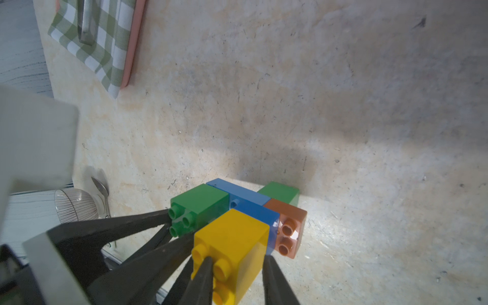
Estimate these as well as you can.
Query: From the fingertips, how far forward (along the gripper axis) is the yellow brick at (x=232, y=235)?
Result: 0.5 cm.
